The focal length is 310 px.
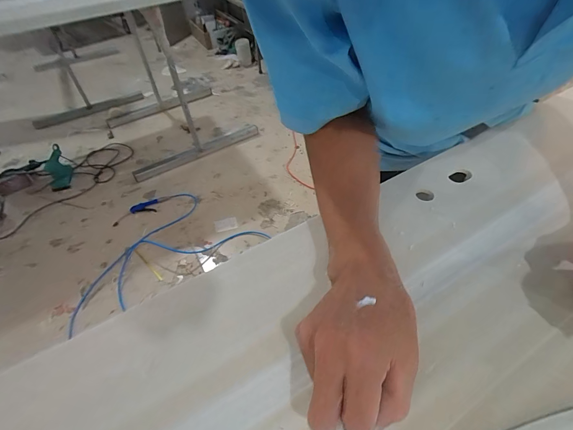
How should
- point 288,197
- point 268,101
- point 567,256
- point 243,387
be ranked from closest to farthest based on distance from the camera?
point 243,387, point 567,256, point 288,197, point 268,101

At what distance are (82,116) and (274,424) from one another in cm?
262.4

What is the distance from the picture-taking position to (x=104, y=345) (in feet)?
0.917

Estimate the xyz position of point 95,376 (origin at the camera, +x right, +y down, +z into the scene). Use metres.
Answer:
(-0.163, 0.138, 0.264)

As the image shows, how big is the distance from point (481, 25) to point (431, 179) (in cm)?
21.4

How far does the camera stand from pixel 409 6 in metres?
0.213

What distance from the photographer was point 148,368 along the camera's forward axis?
26.4cm

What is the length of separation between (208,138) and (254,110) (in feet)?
1.627

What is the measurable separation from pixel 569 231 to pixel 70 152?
2.317 m

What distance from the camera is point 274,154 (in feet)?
6.056

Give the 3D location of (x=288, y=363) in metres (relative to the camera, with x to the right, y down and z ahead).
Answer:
(0.002, 0.123, 0.257)

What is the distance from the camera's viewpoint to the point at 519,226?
0.339 metres

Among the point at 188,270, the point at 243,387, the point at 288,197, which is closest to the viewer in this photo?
the point at 243,387

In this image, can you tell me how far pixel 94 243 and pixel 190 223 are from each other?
461 millimetres

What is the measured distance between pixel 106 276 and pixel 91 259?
0.466ft

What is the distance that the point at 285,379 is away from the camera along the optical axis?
0.249 meters

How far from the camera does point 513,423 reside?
21.9 cm

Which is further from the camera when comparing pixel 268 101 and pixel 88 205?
pixel 268 101

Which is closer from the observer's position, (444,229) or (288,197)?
(444,229)

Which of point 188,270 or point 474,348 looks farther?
point 188,270

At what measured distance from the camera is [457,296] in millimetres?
288

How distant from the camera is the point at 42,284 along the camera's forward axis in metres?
1.347

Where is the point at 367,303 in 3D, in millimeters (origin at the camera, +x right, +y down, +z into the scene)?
(57, 61, 215)
